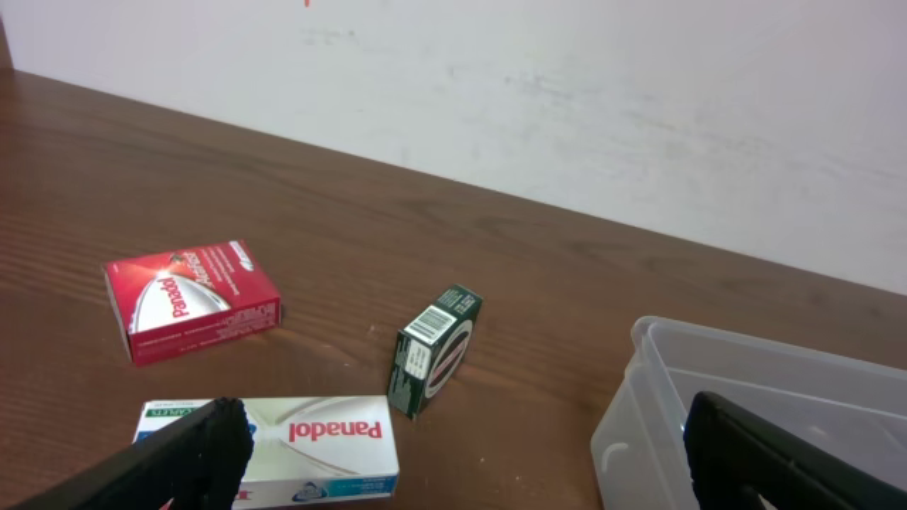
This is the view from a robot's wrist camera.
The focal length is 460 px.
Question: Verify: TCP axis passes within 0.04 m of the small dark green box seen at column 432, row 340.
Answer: nope

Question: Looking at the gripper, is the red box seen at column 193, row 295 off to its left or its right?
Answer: Looks like left.

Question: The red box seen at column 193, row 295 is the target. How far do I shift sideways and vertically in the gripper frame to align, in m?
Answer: Move the gripper 0.166 m left and 0.077 m down.

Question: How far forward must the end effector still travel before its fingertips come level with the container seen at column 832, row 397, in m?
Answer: The container seen at column 832, row 397: 0.146 m.

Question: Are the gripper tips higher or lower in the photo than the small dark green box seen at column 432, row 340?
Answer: The gripper tips are lower in the photo.

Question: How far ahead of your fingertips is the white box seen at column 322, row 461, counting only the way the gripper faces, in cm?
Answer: 8.6 cm more.

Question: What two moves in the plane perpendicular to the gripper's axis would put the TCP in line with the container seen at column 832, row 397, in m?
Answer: It's 0.234 m right and 0.132 m down.

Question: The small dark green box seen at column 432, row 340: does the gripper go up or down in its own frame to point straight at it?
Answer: The gripper should go down.

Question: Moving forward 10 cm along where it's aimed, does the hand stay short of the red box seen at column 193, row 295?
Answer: yep

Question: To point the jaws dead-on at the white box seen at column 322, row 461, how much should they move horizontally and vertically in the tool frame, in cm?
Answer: Go 6.5 cm left and 11.6 cm down.

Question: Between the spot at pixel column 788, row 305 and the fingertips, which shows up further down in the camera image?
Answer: In the camera image, the fingertips appear further down.

